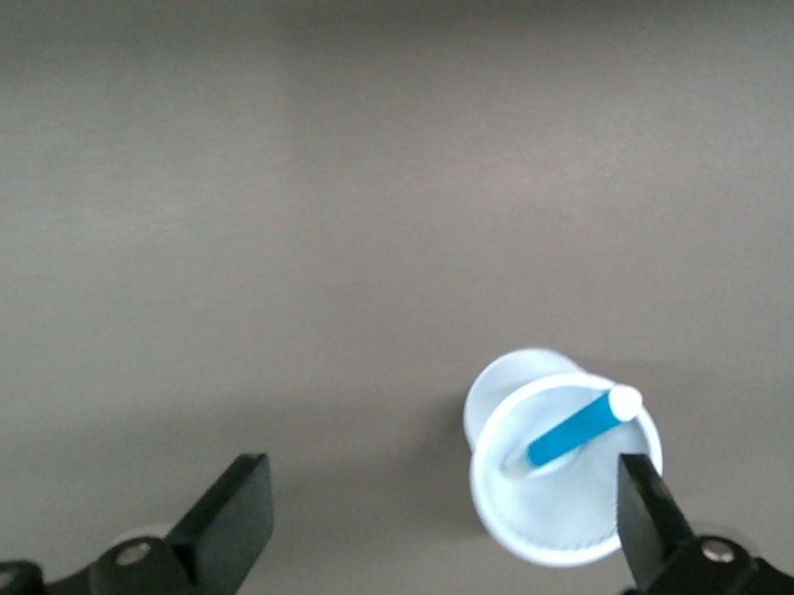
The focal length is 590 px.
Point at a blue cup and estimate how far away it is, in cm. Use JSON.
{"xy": [567, 510], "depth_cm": 31.0}
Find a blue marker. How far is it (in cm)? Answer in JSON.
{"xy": [576, 429], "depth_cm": 28.8}
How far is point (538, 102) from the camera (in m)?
0.36
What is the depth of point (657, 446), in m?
0.28
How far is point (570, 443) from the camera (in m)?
0.30
